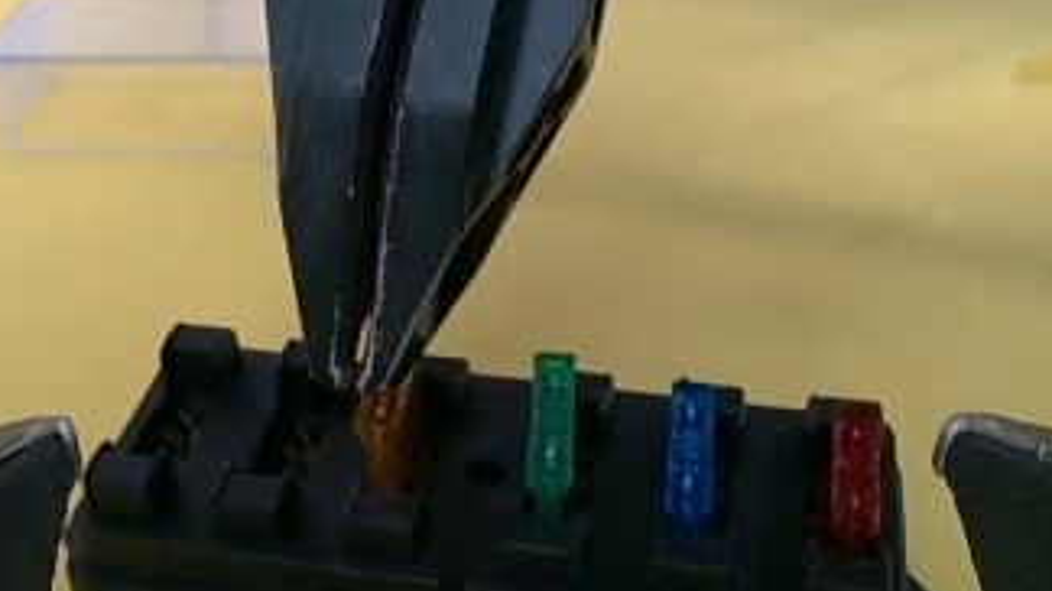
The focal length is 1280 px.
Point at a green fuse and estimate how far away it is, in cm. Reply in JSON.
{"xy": [550, 469], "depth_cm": 13.7}
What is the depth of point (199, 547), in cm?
14.3
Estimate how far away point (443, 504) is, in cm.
14.4
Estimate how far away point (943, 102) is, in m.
0.271
